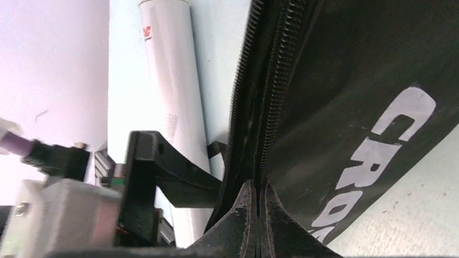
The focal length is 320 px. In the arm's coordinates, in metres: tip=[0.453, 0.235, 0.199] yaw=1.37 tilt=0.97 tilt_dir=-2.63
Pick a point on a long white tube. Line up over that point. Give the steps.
Long white tube: at (165, 12)
Going straight down, the gripper lands at: (402, 138)
Offset right in the image ≈ -0.292 m
Offset up in the image ≈ 0.136 m
Image right, in the arm's axes = (cos(yaw), sin(yaw)) = (cos(1.37), sin(1.37)) = (0.199, 0.980)
Image up, in the arm's axes = (-sin(yaw), cos(yaw)) = (-0.980, 0.199)
Move = offset right × image right + offset up × image up = -0.292 × (0.199, 0.980) + 0.136 × (-0.980, 0.199) = (-0.191, -0.259) m
New position = tip + move = (0.453, 0.235) + (-0.191, -0.259) = (0.262, -0.024) m
Length of the move = √((-0.191)² + (-0.259)²) = 0.322 m
Lined up before moving (within 0.02 m)? 0.322 ≥ 0.02, so no
